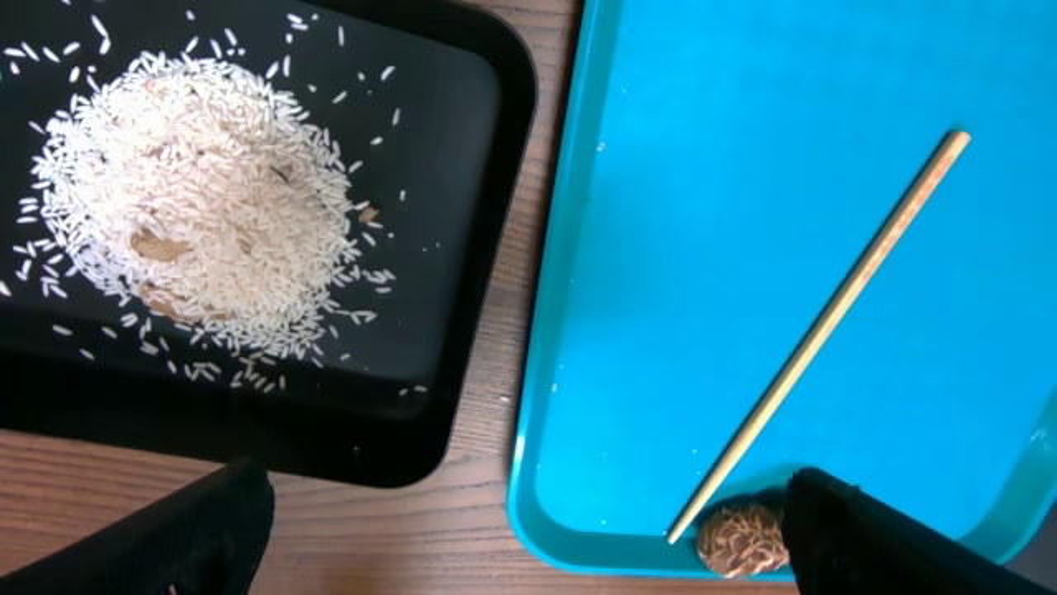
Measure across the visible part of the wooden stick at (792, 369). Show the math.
True size ≈ 24.2 cm
Edges: (669, 542), (962, 132)
Size in the image = √((962 - 669)² + (542 - 132)²) = 504 px
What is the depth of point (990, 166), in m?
0.240
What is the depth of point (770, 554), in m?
0.272
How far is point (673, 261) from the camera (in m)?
0.242
